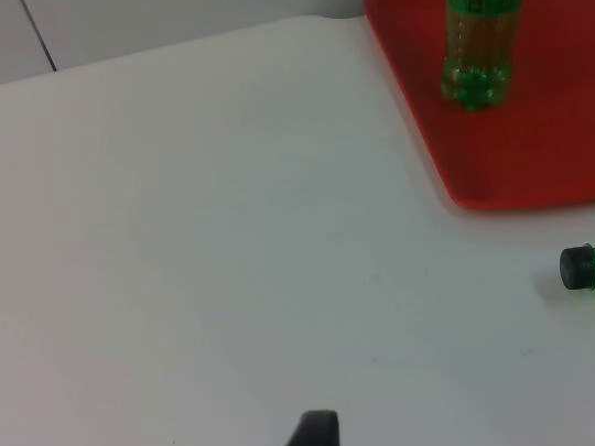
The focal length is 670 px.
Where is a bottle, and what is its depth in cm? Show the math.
Position in the image: (480, 22)
Endpoints: (447, 49), (511, 53)
Size in the image = √((511 - 447)² + (53 - 49)²) = 64 px
Actual size ≈ 5.5 cm
Distance = focal length × actual size / size in the image = 670 × 5.5 / 64 = 57.6 cm
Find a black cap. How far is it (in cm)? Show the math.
Position in the image: (579, 261)
Endpoints: (579, 247), (579, 289)
Size in the image = 289 - 247 = 42 px
Actual size ≈ 2.9 cm
Distance = focal length × actual size / size in the image = 670 × 2.9 / 42 = 46.3 cm
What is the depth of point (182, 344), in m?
0.477
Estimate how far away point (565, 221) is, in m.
0.530
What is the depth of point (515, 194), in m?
0.548
